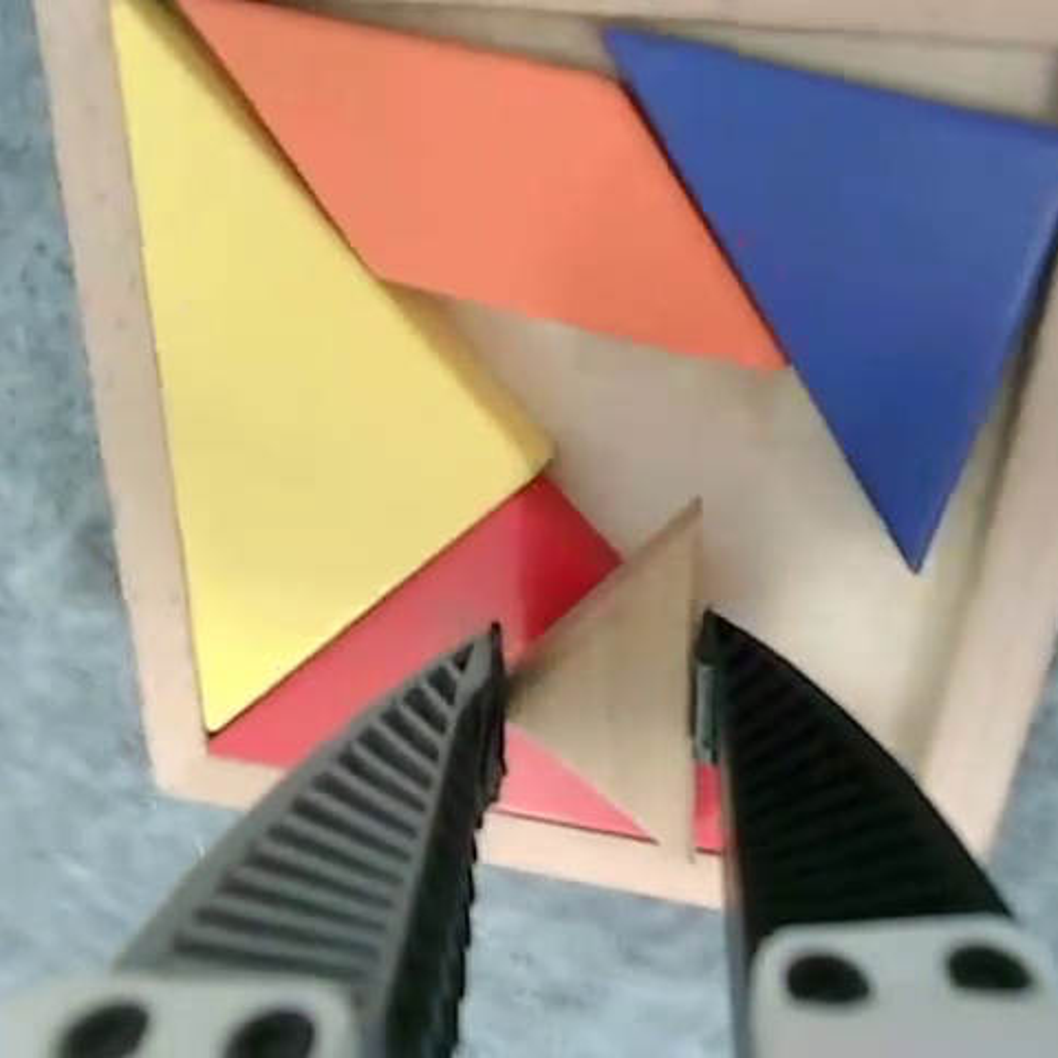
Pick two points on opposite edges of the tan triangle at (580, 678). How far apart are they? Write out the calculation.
Physical size ≈ 2.3 cm
Edges: (512, 676), (690, 683)
Size in pixels = √((690 − 512)² + (683 − 676)²) = 178 px
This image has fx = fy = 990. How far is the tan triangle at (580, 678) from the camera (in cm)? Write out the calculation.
Distance from the camera = focal length × physical size / size in pixels = 990 × 2.3 / 178 = 12.8 cm
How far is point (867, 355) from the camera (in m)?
0.110
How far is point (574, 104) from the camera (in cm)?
10.9
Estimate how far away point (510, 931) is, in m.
0.168
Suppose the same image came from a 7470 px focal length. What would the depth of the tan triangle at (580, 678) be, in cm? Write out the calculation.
Distance from the camera = focal length × physical size / size in pixels = 7470 × 2.3 / 178 = 96.5 cm
